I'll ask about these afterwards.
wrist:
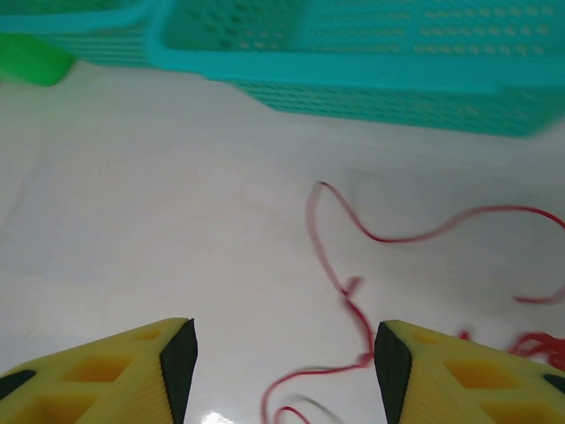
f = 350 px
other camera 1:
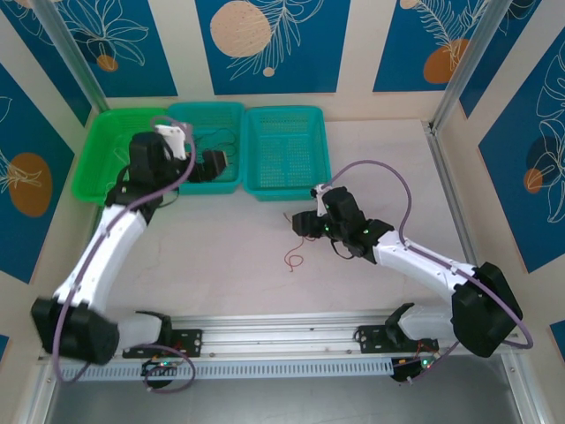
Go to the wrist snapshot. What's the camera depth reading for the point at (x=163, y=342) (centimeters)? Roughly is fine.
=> around 8cm
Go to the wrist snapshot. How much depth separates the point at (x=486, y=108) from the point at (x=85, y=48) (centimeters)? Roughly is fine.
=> around 17cm
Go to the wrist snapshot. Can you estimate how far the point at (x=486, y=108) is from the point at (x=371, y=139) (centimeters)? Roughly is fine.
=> around 8cm
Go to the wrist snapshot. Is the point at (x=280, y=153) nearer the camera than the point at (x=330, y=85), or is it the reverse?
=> the point at (x=330, y=85)
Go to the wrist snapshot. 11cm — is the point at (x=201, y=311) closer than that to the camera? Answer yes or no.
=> no
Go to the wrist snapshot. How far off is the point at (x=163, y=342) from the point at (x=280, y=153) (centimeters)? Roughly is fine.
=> around 21cm
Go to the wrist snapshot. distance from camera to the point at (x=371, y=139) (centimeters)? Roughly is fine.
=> around 24cm
